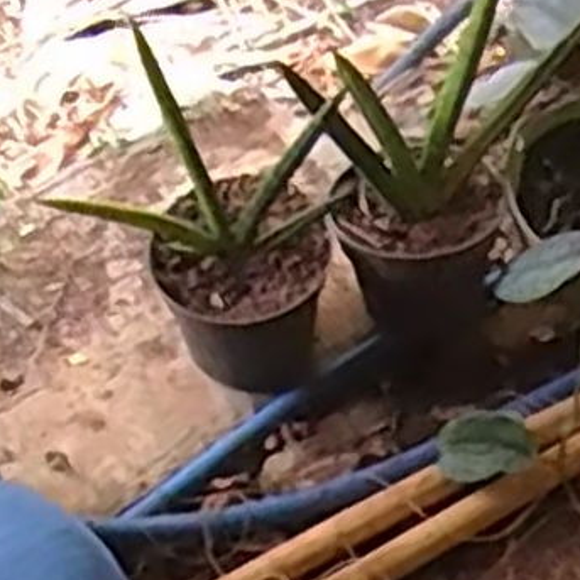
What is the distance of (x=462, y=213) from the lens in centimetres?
86.1

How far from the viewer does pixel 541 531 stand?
79.9cm

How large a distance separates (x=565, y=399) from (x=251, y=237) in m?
0.242

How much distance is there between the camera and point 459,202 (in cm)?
87.7

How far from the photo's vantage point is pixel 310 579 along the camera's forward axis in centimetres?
78.4

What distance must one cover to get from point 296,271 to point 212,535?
7.18 inches

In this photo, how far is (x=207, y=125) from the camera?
1.118 metres

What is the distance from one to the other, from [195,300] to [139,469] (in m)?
0.124

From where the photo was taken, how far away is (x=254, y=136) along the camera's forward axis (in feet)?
3.653

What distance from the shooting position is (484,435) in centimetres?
77.6

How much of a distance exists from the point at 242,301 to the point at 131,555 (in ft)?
0.588

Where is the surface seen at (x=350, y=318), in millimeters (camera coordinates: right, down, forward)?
(46, 21, 937)

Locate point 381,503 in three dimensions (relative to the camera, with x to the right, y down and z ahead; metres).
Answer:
(0.059, 0.138, 0.814)

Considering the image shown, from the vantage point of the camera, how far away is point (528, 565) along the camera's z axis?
0.788 meters

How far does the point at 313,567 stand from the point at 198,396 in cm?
16.7

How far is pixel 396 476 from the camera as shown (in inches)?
32.53

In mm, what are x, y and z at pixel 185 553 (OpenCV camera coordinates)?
(-67, 169, 812)
